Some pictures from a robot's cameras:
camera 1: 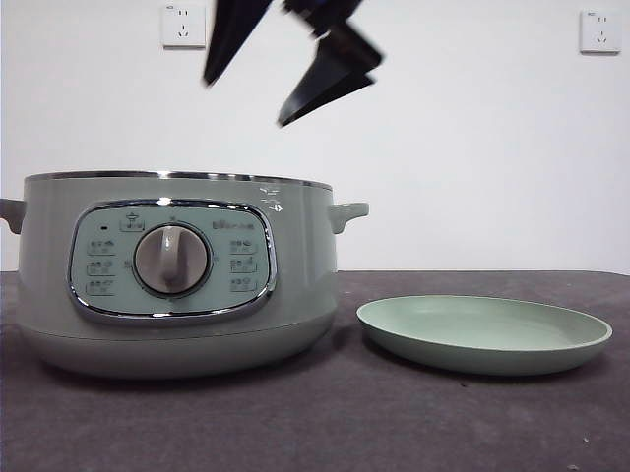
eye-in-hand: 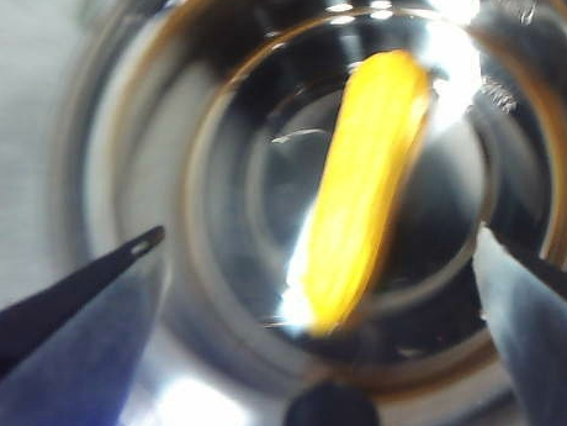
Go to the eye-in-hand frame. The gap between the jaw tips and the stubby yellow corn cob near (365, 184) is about 112 mm.
